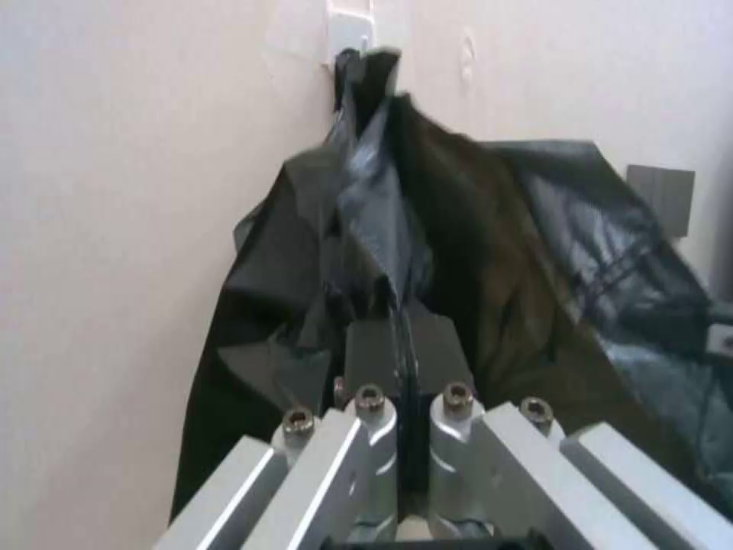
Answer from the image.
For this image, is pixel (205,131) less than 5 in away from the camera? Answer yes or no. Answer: no
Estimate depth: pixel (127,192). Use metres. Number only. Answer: 0.293
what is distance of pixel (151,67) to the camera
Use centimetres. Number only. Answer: 28.8
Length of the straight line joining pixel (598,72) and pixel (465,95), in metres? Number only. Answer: 0.208
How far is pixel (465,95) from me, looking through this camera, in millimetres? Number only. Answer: 417
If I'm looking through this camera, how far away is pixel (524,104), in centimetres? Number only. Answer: 44.8
